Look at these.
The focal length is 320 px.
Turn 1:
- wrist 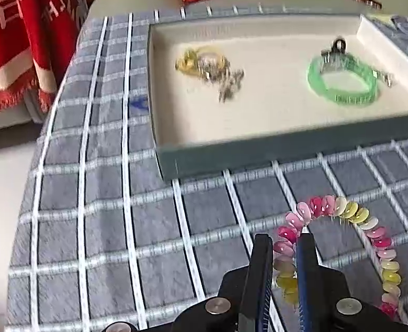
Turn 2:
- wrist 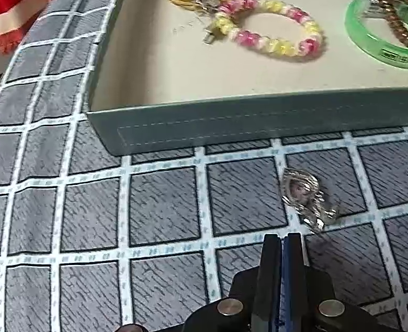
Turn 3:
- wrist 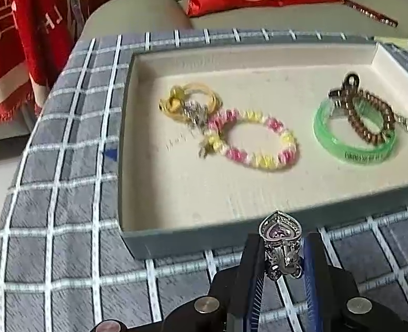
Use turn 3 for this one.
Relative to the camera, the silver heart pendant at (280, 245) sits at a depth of 117 mm.
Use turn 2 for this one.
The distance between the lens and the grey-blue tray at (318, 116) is 147 mm.
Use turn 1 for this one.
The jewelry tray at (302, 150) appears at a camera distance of 243 mm.
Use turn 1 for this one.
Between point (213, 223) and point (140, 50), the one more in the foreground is point (213, 223).
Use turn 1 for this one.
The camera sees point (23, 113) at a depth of 917 mm.
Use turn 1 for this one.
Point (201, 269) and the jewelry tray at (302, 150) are 120 mm apart.
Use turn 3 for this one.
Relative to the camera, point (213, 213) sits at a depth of 221 mm.
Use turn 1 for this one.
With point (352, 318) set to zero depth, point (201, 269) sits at 132 mm.
